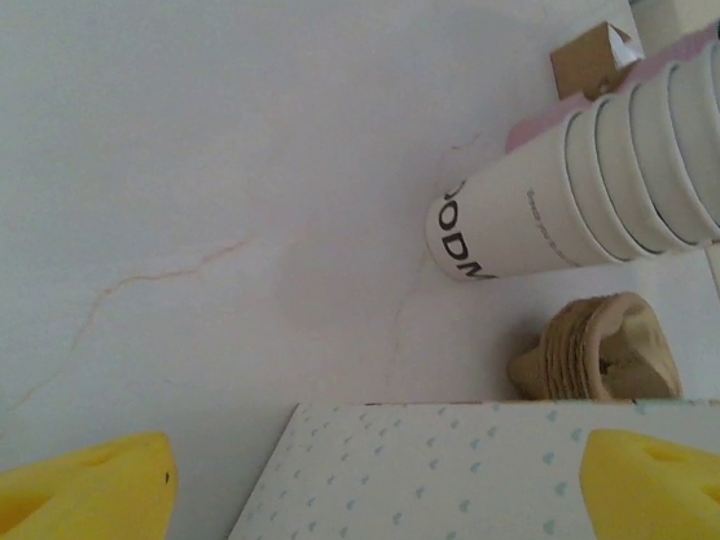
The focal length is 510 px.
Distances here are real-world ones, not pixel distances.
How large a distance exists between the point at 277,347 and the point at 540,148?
16.9 cm

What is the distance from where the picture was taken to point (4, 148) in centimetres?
20.0

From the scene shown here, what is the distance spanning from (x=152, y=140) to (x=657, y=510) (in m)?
0.235

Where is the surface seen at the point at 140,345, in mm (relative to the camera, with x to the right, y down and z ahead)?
(-92, 31, 214)

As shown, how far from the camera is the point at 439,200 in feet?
1.092

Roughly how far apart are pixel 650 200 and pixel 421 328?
0.480ft

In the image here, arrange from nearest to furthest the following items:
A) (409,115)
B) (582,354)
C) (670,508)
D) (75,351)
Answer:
(670,508) < (75,351) < (582,354) < (409,115)

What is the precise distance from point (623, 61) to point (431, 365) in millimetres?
343

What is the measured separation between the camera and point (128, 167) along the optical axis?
227mm

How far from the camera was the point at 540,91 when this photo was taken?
0.469 meters

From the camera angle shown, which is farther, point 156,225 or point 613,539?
point 156,225

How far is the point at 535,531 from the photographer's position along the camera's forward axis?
4.85 inches

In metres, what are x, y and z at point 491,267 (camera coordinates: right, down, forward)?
(0.080, -0.002, 0.308)

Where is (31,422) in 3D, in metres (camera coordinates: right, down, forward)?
(-0.120, 0.056, 0.186)

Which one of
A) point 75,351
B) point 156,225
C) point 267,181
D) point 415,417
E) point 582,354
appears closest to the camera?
point 415,417

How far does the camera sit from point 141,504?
0.276 feet

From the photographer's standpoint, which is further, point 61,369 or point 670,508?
point 61,369

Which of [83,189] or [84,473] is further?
[83,189]

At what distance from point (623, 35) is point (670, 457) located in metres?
0.507

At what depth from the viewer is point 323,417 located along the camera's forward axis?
0.221 meters

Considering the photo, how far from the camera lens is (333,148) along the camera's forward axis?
0.988ft

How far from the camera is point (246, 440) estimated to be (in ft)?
0.765
